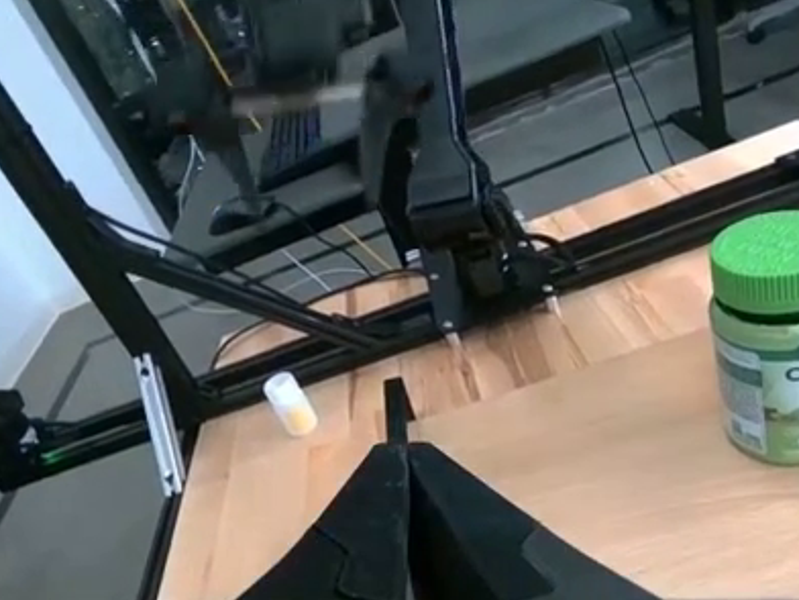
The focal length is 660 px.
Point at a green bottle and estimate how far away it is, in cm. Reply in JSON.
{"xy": [781, 311], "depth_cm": 23.2}
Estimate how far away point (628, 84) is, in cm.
317.7
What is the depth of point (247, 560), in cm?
55.6
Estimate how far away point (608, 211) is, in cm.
77.2
